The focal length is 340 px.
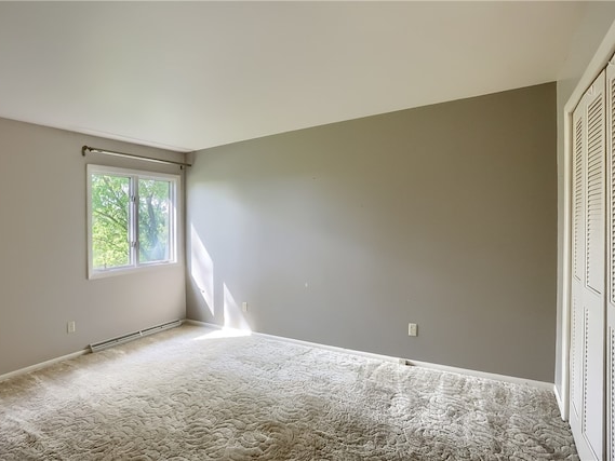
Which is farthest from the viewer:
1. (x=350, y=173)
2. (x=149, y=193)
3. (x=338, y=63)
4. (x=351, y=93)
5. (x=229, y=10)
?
(x=149, y=193)

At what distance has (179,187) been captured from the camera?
4.65 metres

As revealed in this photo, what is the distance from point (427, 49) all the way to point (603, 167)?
1.13 m

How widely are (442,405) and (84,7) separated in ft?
10.6

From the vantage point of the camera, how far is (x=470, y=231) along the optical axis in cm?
297

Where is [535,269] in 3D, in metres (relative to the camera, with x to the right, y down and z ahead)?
(1.79, 0.31, 2.75)

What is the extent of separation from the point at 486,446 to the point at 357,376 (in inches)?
44.3

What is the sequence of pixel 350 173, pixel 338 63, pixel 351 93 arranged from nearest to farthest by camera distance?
1. pixel 338 63
2. pixel 351 93
3. pixel 350 173

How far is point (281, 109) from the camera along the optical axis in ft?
10.1

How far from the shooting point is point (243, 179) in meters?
4.19

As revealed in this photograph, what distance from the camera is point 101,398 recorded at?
2.60 metres

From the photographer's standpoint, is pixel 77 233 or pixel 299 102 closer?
pixel 299 102

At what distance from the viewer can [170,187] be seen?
15.1ft

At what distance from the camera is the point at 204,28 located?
5.78 feet

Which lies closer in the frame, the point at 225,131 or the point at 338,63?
the point at 338,63

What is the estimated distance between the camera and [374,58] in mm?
2168

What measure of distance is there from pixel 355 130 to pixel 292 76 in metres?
1.23

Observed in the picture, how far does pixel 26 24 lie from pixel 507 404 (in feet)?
12.3

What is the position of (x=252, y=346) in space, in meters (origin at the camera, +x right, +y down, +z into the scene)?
(-0.62, 1.29, 3.77)

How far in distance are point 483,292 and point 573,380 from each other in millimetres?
879

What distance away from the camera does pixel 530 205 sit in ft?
9.03

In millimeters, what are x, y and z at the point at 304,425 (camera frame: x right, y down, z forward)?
(-24, 1307, 2270)

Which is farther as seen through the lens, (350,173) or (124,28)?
(350,173)
